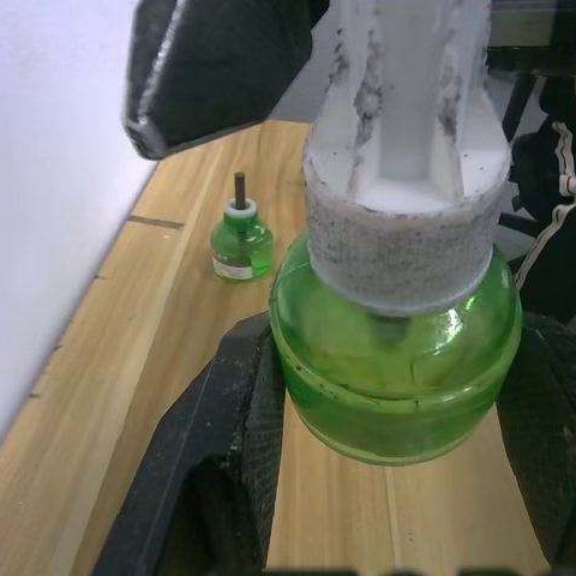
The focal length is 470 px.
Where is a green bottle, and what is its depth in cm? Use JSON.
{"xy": [391, 390], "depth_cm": 6.7}
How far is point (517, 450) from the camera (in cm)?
7.6
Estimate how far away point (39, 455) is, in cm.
22.9
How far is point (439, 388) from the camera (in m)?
0.068
